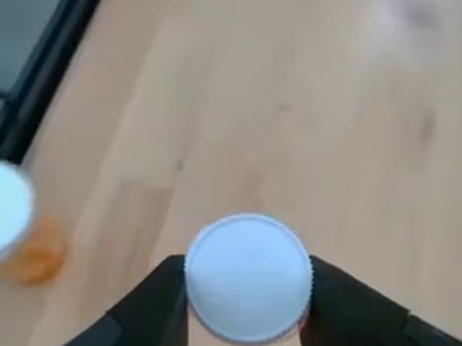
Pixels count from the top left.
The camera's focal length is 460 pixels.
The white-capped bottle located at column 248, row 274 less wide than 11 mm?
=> No
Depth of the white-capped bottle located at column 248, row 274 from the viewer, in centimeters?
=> About 9.2 cm
